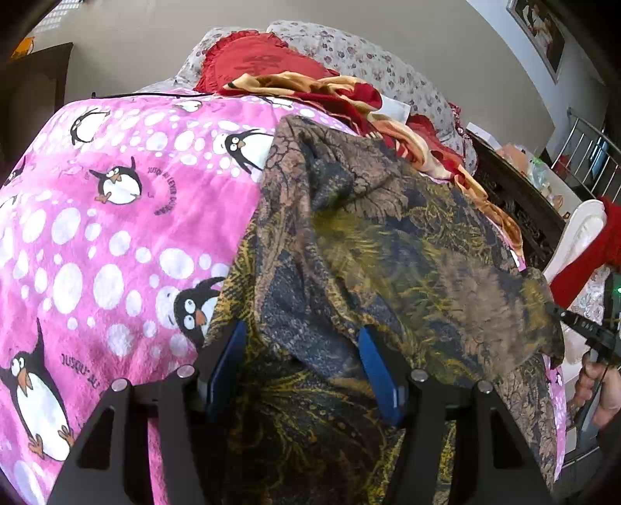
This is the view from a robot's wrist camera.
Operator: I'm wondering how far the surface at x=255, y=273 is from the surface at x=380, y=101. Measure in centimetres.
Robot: Around 36.5 cm, point to point.
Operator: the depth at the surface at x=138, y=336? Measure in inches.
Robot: Around 3.3 in.
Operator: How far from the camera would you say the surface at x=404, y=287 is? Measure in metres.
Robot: The surface at x=404, y=287 sits about 0.159 m away.
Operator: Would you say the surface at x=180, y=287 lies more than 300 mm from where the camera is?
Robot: No
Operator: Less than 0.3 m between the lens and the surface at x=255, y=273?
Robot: Yes
